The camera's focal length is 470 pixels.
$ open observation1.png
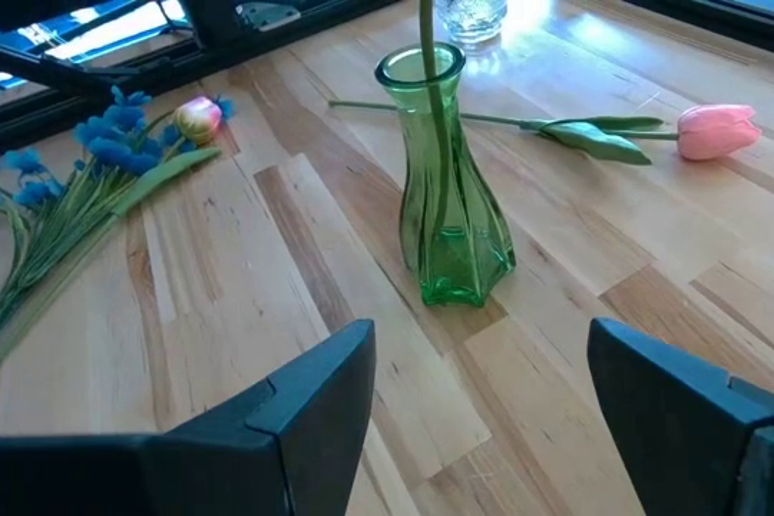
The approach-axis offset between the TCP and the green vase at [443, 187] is 12 centimeters.
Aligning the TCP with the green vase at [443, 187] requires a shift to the left.
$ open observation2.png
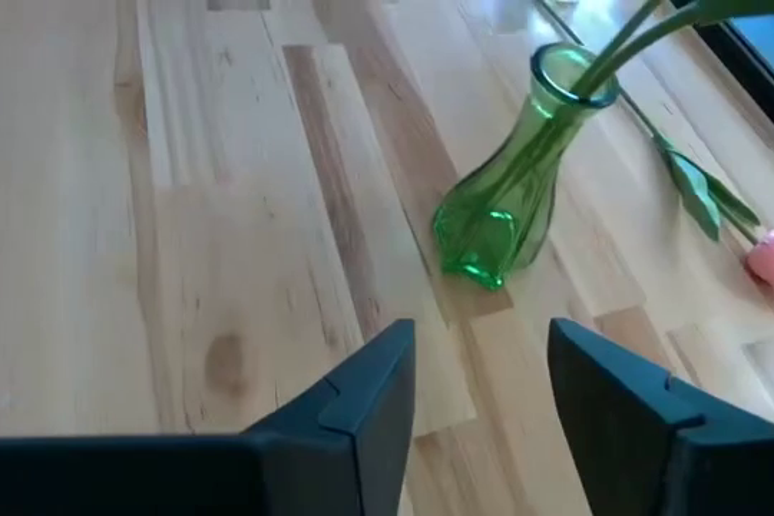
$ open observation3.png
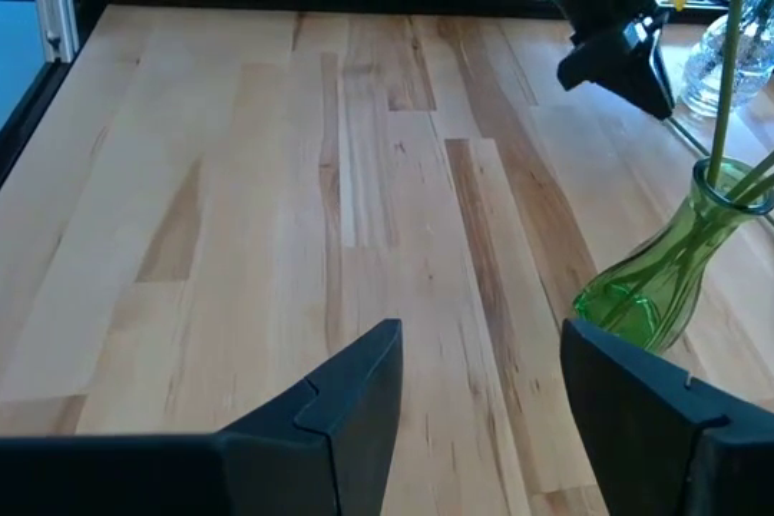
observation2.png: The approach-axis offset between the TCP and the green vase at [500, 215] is 13 centimeters.
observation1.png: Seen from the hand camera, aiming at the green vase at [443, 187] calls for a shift up.
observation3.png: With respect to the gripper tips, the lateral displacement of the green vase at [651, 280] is 10 centimeters right.
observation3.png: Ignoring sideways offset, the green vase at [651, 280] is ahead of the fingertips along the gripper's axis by 13 centimeters.
